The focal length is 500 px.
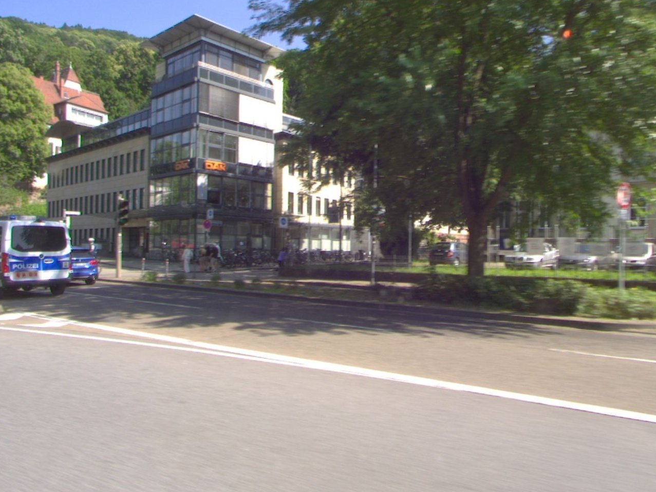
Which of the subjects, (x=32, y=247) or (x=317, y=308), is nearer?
(x=317, y=308)

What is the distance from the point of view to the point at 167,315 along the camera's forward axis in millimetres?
12044

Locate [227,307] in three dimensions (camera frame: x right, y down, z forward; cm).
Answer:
(-270, 159, 1391)

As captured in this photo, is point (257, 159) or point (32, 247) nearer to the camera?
point (32, 247)

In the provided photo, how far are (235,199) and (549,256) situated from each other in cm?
3491

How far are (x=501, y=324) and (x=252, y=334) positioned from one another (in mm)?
5646

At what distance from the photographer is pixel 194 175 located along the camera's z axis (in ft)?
131

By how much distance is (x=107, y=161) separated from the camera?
170ft

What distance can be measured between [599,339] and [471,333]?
2.40 metres

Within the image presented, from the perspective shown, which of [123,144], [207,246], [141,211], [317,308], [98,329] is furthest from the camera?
[123,144]

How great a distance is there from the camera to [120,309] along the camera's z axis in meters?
13.0

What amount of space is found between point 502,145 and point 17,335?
1052cm

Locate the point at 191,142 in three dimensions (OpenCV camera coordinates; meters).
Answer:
(-11.17, -8.25, 42.58)

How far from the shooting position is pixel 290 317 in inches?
468

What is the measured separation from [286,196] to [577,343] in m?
38.5

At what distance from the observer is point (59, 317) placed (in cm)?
1161

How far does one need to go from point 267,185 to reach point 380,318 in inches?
1314

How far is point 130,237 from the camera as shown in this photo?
164 ft

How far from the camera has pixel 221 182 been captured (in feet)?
138

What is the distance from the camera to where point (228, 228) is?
45.6m

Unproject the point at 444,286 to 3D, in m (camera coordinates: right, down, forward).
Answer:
(3.15, 1.05, 13.39)

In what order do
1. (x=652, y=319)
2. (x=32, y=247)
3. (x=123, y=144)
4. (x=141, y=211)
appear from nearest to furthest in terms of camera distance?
(x=652, y=319), (x=32, y=247), (x=141, y=211), (x=123, y=144)
